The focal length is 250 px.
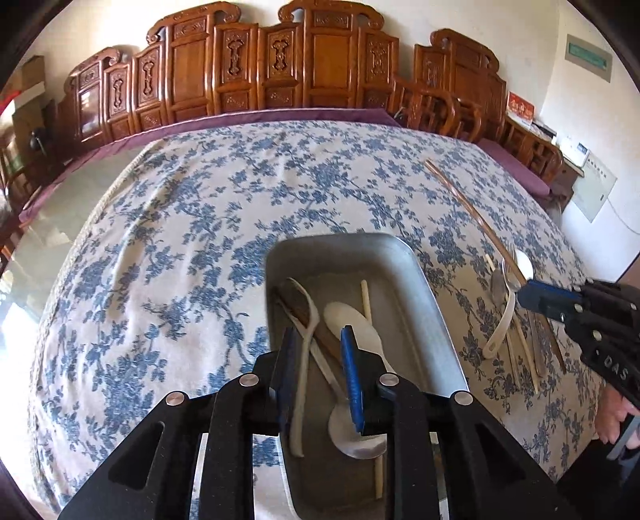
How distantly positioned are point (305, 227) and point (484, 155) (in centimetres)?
66.6

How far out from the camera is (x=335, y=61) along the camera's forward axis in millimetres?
872

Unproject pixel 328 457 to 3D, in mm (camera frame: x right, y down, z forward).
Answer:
(6, 134, 142)

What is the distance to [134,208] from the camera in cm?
30.3

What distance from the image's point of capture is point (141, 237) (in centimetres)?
26.2

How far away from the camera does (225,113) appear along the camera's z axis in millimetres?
966

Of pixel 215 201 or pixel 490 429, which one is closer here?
pixel 490 429

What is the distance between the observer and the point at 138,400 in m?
0.148

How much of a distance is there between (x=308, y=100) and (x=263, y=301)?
1.165 m

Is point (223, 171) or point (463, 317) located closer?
point (463, 317)

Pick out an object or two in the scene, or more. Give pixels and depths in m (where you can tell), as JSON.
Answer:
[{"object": "white spoon", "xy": [356, 324]}, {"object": "metal spoon", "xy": [352, 432]}, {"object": "white plastic fork", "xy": [306, 340], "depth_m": 0.197}, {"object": "metal tray", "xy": [424, 288], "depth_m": 0.182}]

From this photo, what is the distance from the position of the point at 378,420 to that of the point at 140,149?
730mm

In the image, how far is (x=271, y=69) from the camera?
86.8 centimetres

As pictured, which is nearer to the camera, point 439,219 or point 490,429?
point 490,429

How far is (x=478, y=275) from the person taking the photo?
26.1cm

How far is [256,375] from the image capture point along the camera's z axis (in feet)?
0.275

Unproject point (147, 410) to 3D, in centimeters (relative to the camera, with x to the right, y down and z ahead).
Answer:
(-14.5, 11.6, 14.4)

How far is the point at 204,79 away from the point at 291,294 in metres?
1.268
